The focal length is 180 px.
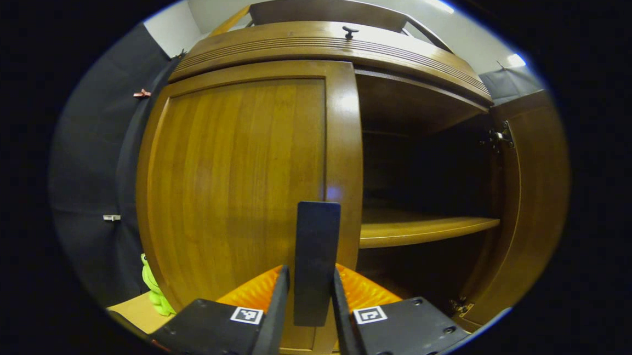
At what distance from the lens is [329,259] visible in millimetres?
116

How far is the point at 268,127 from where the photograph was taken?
163mm

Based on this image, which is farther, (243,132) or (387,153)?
(387,153)

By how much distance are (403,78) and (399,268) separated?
0.63m

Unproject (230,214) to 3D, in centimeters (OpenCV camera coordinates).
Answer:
(-8.5, 4.1, 15.6)

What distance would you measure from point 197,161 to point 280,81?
0.446 ft

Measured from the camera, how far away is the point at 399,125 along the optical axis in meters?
0.39

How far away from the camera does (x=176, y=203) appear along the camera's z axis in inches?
6.05

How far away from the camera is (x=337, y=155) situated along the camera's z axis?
0.16 metres

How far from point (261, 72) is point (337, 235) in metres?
0.21

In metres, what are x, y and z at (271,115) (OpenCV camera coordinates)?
(-0.045, -0.072, 0.164)

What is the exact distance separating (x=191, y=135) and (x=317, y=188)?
159 millimetres

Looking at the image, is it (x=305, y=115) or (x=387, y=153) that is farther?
(x=387, y=153)

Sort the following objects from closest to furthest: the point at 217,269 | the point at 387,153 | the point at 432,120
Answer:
the point at 217,269, the point at 432,120, the point at 387,153

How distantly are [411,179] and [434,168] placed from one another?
12.3 centimetres

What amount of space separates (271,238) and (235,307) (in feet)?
0.31

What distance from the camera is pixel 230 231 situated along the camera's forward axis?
15.5cm

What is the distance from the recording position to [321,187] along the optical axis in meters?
0.16

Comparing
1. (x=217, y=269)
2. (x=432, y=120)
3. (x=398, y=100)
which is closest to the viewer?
(x=217, y=269)

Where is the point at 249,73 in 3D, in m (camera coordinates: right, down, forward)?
(-0.078, -0.143, 0.165)

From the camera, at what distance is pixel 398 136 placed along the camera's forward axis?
1.609ft

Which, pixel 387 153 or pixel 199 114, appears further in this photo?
pixel 387 153

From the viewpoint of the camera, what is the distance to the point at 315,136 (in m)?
0.16
